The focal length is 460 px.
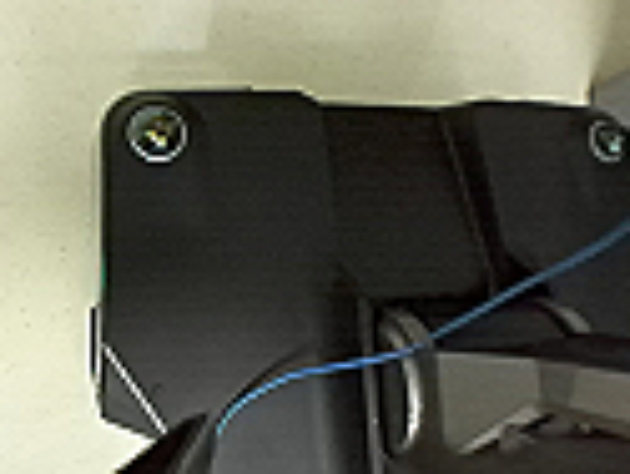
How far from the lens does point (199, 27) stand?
0.756 m

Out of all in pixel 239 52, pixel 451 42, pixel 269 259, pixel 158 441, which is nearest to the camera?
pixel 158 441

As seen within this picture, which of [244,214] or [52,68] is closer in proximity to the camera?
[244,214]

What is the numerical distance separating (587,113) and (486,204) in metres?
0.196

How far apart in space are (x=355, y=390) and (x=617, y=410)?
0.200 m

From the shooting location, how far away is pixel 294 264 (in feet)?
1.424

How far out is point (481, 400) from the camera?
12.48 inches

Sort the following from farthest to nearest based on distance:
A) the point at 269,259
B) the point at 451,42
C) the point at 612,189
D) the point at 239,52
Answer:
the point at 451,42, the point at 239,52, the point at 612,189, the point at 269,259

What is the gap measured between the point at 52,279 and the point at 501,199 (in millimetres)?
609

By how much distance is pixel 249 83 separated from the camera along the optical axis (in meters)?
0.773

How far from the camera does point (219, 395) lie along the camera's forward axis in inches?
15.30

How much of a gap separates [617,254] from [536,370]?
365mm

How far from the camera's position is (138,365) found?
1.253 ft

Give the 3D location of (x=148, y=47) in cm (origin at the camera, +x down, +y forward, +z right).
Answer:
(-30.8, 72.4, -27.1)

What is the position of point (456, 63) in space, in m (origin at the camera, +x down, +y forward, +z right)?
(-0.339, 0.917, 0.272)

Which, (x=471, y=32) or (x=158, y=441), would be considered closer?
(x=158, y=441)

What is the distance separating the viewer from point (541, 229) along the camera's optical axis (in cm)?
53.9

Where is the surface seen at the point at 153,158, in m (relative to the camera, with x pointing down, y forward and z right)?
(-0.074, 0.419, -0.152)

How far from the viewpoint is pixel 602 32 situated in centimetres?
104.1

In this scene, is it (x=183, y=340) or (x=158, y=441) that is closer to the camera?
(x=158, y=441)

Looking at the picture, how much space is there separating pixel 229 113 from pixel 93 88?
0.366m

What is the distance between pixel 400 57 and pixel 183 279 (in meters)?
0.665

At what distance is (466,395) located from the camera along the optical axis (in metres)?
0.326
